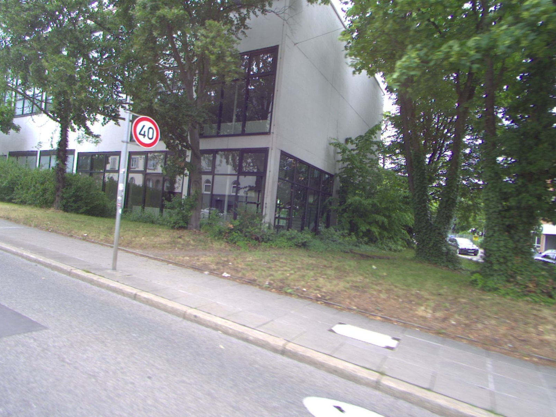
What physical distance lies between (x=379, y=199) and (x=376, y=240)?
2226 millimetres

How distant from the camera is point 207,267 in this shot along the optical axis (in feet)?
24.5

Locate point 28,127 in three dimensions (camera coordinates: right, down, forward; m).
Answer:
(-17.75, -5.58, 23.73)

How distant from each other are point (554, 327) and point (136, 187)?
24.1 m

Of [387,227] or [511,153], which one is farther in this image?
[387,227]

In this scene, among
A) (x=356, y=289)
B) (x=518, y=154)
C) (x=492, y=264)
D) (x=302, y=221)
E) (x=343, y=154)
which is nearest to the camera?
(x=356, y=289)

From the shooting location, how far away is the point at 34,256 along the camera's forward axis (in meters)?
6.73

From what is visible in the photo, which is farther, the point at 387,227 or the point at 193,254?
the point at 387,227

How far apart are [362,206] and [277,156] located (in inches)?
250

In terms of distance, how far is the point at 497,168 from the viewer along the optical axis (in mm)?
7719

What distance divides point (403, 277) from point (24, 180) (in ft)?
58.7

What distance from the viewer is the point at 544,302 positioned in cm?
693

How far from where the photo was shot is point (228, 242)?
10.7 meters

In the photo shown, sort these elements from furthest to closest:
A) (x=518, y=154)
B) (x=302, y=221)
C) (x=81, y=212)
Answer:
1. (x=302, y=221)
2. (x=81, y=212)
3. (x=518, y=154)

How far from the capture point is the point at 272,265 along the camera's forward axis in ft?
25.6

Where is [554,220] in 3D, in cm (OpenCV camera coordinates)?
(540, 24, 696)

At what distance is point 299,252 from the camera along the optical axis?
34.8ft

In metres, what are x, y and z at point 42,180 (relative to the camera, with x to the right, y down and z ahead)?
(-11.18, -1.26, 15.80)

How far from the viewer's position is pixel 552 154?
22.7 feet

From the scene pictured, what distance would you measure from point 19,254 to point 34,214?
23.4 ft

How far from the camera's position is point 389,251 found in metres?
16.7

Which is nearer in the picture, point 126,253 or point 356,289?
point 356,289

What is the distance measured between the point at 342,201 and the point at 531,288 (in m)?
12.5
